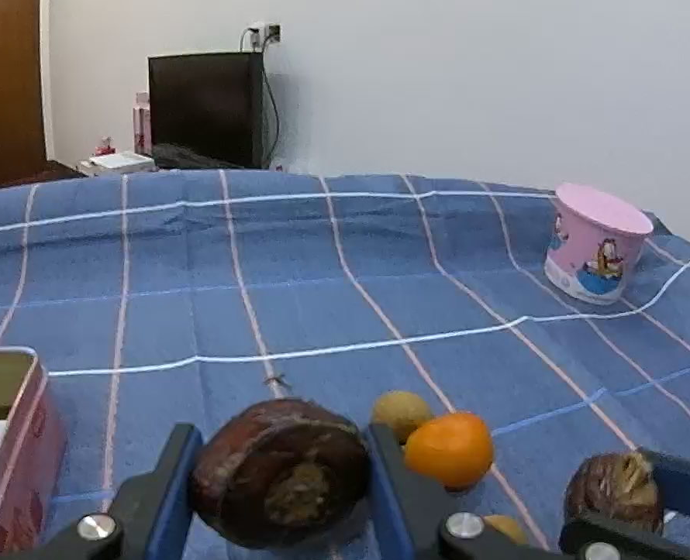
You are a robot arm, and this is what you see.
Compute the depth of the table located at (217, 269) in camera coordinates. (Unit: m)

0.367 meters or so.

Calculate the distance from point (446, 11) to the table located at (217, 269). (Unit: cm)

Straight line: 110.9 centimeters.

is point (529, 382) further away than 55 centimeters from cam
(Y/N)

N

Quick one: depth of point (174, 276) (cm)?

About 35.0 centimeters.

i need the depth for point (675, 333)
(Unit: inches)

Its depth is about 14.2 inches.

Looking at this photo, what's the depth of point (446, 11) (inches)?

43.9 inches or so.

